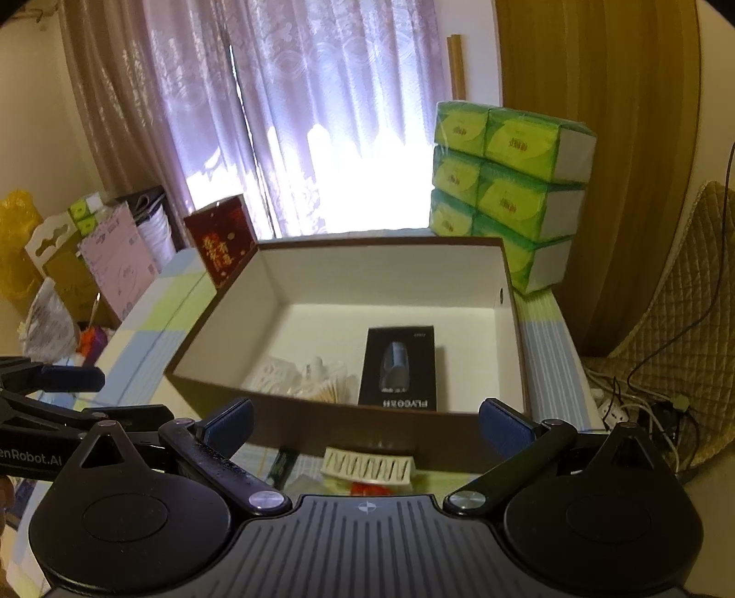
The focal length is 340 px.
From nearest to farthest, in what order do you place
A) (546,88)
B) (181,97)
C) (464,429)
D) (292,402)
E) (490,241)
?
(464,429), (292,402), (490,241), (546,88), (181,97)

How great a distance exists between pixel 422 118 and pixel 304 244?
1.053 metres

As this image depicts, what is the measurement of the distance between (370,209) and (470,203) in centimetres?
105.9

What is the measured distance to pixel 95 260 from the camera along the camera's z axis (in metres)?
0.954

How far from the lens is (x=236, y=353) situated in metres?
0.433

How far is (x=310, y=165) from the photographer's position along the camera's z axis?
139.5 cm

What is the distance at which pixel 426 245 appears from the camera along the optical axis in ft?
1.374

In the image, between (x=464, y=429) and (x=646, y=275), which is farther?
(x=646, y=275)

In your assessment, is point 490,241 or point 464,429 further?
point 490,241

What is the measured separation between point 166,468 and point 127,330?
0.647 m

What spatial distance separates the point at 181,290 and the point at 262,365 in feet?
1.079

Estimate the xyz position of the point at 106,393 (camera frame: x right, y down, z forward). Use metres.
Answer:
(-0.439, 0.127, 0.448)

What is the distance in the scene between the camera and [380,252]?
0.441 meters

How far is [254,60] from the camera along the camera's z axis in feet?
3.479

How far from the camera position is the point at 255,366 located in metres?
0.455

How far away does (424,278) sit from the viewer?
1.492 feet

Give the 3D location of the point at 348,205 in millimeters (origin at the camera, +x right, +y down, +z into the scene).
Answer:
(-84, -516, 1509)

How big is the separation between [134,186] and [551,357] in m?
2.058

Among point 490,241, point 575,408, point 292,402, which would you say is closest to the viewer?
point 292,402

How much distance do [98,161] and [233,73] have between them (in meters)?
0.980

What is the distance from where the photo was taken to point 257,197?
1.477 meters

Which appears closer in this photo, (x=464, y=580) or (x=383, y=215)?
(x=464, y=580)

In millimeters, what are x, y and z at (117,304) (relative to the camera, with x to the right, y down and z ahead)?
(-963, -54, 1075)
